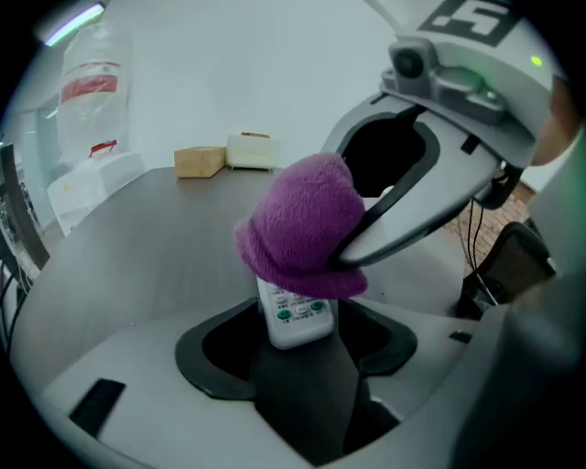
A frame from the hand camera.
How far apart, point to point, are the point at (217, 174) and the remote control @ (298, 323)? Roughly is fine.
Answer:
490 mm.
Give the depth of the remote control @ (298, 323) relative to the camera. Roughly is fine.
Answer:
83 mm.
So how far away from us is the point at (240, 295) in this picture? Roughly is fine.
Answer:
110 mm.
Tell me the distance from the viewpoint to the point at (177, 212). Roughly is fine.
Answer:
193 mm.
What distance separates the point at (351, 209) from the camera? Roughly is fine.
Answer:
67 mm.
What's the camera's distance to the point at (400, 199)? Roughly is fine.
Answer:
68 mm.
